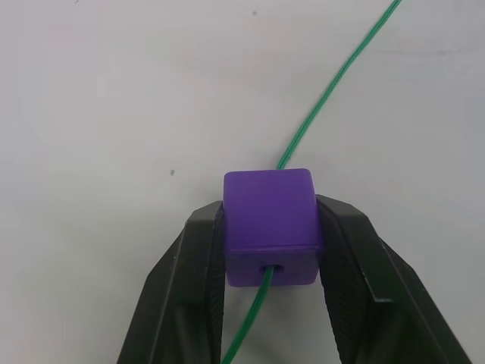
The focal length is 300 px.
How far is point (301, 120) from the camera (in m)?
0.134
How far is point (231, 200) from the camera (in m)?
0.090
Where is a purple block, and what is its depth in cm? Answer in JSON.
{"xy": [273, 229], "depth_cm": 8.4}
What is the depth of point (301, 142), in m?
0.130
